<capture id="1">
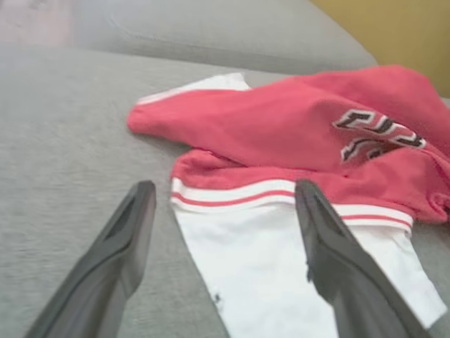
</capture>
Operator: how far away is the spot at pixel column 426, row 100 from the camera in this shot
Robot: 9.5 in
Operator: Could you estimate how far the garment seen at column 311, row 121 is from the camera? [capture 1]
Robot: 8.7 in
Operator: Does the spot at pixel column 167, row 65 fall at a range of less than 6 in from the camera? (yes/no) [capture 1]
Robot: no
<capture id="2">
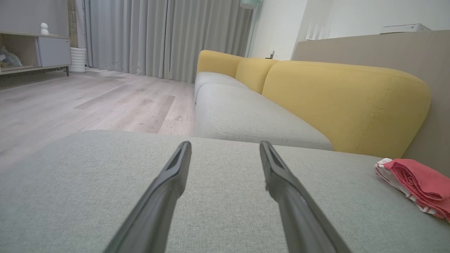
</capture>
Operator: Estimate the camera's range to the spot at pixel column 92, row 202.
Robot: 8.3 in
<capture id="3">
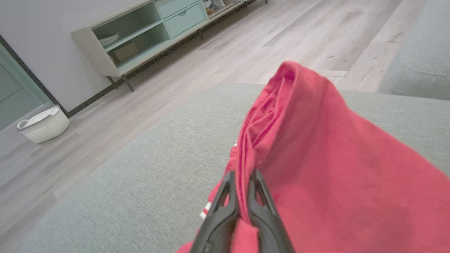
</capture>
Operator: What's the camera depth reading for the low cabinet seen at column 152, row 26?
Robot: 77.7 in
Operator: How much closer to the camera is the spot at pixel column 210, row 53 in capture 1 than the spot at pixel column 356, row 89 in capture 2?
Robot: 7.2 in
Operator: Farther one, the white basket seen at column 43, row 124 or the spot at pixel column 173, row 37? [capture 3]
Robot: the spot at pixel column 173, row 37
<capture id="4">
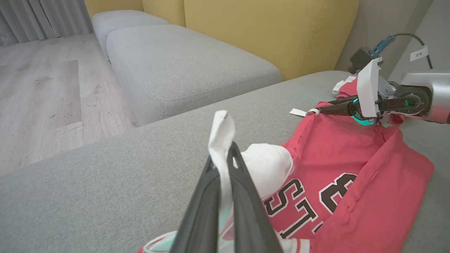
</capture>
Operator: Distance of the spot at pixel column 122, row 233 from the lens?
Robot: 7.3 in
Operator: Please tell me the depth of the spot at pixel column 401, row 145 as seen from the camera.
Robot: 10.7 in
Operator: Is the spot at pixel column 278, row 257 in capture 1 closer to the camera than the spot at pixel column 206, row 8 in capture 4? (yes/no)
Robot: yes
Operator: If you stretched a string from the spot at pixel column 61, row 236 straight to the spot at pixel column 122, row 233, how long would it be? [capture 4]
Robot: 2.8 in
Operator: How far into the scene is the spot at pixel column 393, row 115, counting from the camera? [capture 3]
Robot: 10.0 in
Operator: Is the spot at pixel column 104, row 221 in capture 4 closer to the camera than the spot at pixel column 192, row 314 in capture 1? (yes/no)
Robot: no
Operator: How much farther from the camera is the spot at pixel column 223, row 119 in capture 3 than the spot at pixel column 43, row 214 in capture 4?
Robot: 6.8 in
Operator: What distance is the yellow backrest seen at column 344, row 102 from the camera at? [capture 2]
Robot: 29.9 in
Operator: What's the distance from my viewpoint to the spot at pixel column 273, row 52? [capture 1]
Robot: 22.5 in
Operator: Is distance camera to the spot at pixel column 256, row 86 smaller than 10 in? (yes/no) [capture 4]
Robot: no
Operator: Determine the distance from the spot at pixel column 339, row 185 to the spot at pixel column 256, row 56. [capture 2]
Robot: 114.9 in
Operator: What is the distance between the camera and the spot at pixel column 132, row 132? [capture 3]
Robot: 52.8 in
